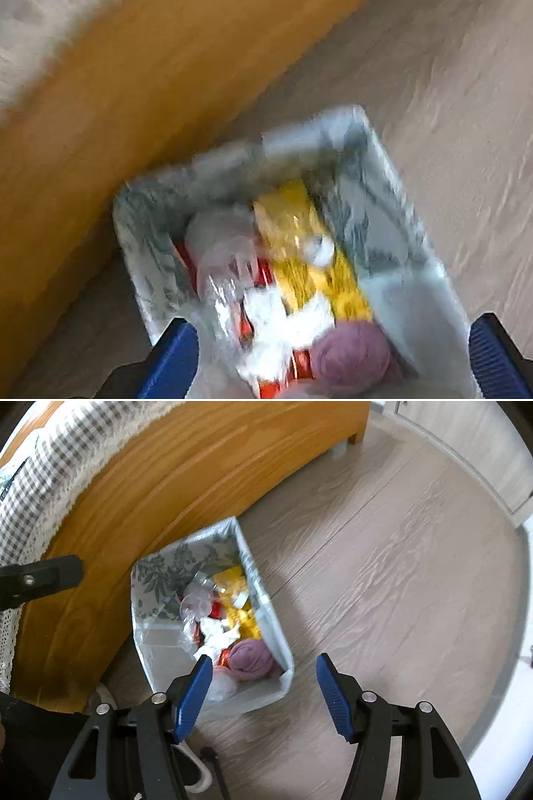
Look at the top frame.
foreground pick, the yellow wrapper near (291, 221) vs the bin near (411, 294) - the bin
the purple ball near (351, 354) grip opening - 75mm
estimated depth of the purple ball near (351, 354) - 379mm
